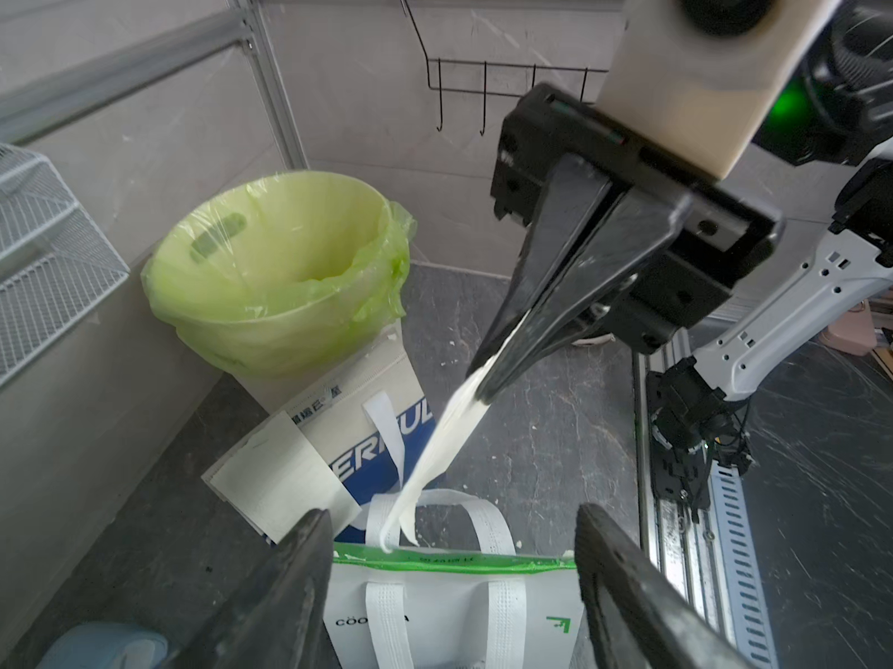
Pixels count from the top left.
Operator: In the photo, is the green-lined bin seen at (264, 324) right or left of the whole receipt seen at (457, 427)?
Robot: left
Operator: Relative to where the green-lined bin seen at (264, 324) is, is the whole receipt seen at (457, 427) farther from the lens or closer to it?
Robot: closer
Operator: Starting from the whole receipt seen at (457, 427), which way in the image do you go to reach the green-lined bin seen at (264, 324): up or down?
Robot: up
